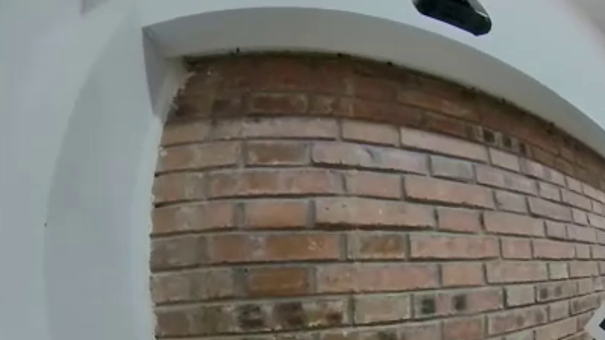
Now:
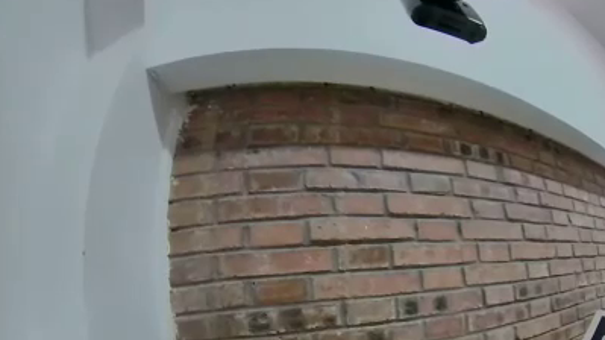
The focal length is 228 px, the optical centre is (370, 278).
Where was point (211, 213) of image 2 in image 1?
[201, 187]
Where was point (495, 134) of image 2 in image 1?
[517, 123]
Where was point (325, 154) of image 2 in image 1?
[336, 127]
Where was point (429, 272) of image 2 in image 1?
[449, 266]
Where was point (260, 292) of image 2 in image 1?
[253, 281]
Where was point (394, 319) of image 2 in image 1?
[409, 319]
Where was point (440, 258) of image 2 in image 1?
[461, 252]
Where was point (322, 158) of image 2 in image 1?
[332, 131]
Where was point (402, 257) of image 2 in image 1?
[420, 248]
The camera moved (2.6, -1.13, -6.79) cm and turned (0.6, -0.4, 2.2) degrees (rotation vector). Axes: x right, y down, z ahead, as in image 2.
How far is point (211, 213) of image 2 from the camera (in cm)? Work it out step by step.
Match in image 1: (201, 187)
Lens distortion: too large to triangulate
Estimated depth ≈ 40.6 cm
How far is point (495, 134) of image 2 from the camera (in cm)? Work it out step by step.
Match in image 1: (517, 123)
Lens distortion: too large to triangulate
Estimated depth ≈ 60.3 cm
